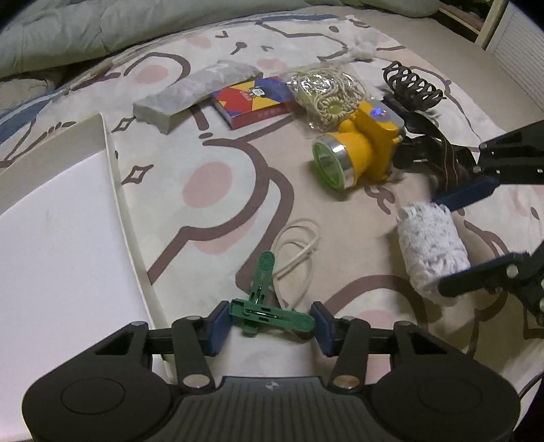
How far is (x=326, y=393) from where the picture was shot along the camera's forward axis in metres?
0.054

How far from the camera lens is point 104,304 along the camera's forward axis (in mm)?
161

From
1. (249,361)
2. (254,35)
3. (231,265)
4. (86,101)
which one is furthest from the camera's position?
(254,35)

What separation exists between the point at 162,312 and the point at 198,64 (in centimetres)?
32.9

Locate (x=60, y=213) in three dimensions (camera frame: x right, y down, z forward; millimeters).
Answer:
(-216, -37, 191)

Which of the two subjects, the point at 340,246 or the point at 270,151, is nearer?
the point at 340,246

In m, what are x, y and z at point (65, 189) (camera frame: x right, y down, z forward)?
(-0.223, -0.065, 0.203)

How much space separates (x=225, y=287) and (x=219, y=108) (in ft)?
0.643

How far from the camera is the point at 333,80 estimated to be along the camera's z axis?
229 mm

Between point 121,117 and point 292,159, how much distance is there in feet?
0.748

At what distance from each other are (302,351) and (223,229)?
0.346ft

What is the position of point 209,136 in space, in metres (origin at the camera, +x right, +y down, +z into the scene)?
(-0.063, -0.115, 0.235)

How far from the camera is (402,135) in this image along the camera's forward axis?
17.5cm

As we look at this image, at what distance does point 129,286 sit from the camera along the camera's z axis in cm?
16.9

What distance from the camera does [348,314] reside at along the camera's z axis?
167mm

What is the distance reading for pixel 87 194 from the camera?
203mm

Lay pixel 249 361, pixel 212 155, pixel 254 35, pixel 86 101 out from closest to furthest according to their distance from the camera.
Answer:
pixel 249 361, pixel 212 155, pixel 86 101, pixel 254 35

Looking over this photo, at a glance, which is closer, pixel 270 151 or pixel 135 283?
pixel 135 283

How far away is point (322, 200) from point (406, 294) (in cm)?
10.3

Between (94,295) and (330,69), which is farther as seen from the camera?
(330,69)

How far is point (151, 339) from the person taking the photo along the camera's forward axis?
9.3 centimetres

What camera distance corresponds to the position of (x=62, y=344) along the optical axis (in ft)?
0.458

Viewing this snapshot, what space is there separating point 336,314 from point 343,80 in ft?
0.800
